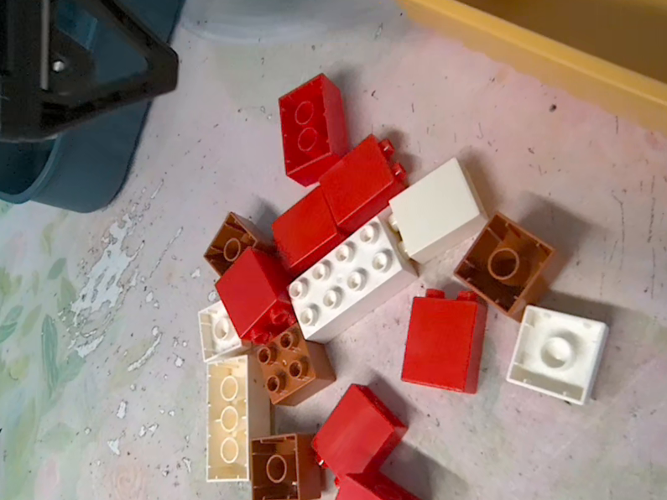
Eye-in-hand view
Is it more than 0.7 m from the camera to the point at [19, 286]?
No.
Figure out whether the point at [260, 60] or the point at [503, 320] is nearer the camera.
The point at [503, 320].
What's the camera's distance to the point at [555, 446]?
0.24 m.
